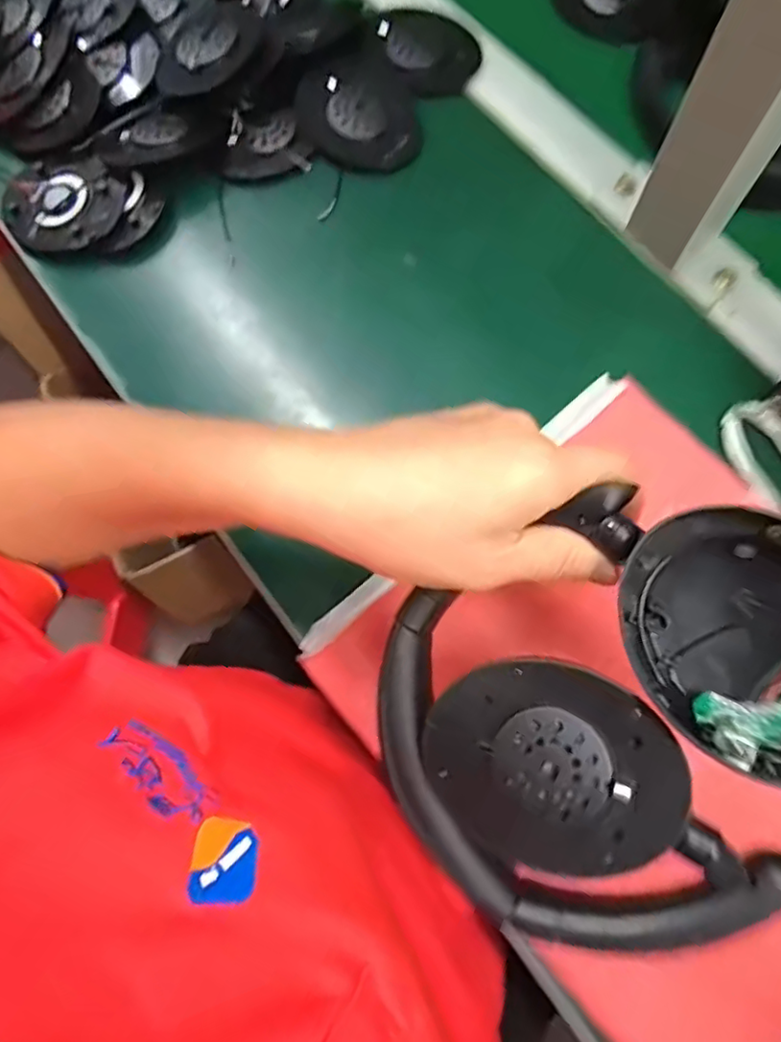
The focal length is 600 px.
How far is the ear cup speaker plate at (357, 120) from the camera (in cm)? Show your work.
Endpoints: (294, 113), (417, 113)
Physical size: about 8.0 cm
Size in the image = 417 - 294 = 123 px
Depth = focal length * physical size / size in the image = 600 * 8.0 / 123 = 39.0 cm
